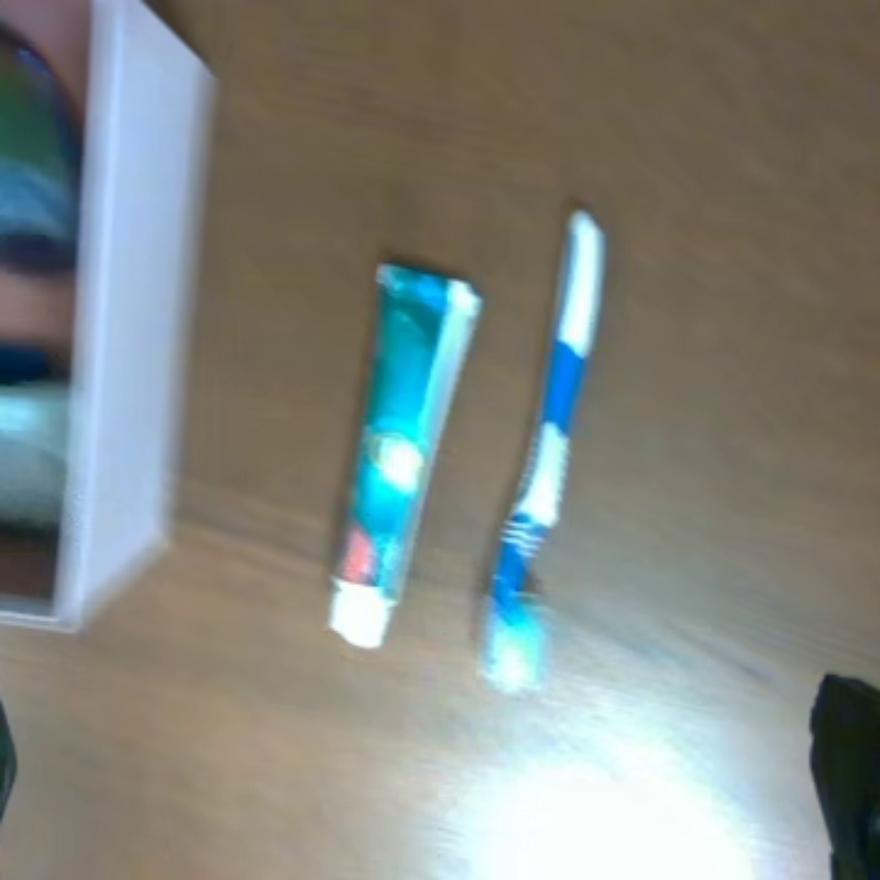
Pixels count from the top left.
> How far is the toothpaste tube at (429, 309) displaced sideways from the gripper fingers, in cm? Number only. Use signs: + is right.
1.3
> Measured only along the gripper's pointing direction, how far away from the fingertips is the toothpaste tube at (429, 309), in cm? Number only.
22.7
> Estimate the left/right move needed to align the gripper with the toothbrush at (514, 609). (in cm) Number only. Count right as positive.
5.0
> Looking down the gripper's axis, how far ahead of the tips is the toothbrush, in cm? Number only.
19.8
